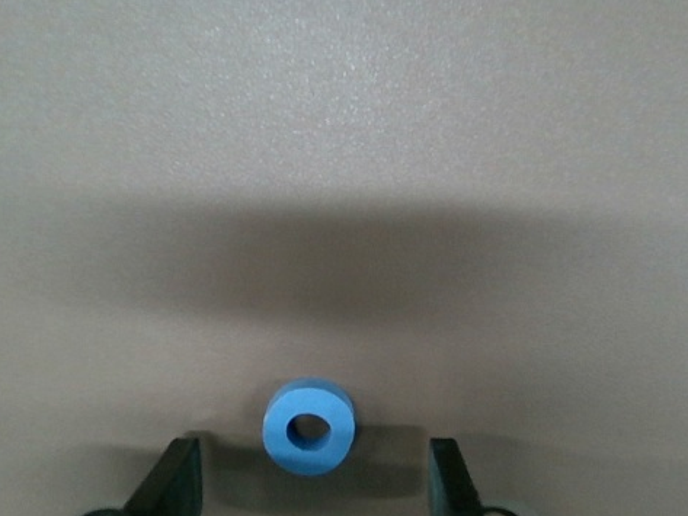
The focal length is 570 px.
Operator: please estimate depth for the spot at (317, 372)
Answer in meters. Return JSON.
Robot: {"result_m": 0.156}
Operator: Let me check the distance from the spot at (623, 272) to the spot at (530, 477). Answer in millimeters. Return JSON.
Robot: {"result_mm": 64}
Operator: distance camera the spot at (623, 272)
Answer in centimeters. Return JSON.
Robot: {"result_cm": 15.2}
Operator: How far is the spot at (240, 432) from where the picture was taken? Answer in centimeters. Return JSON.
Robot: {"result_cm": 15.9}
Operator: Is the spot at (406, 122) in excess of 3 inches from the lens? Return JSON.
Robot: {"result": true}
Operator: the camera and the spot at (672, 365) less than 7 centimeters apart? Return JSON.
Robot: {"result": false}
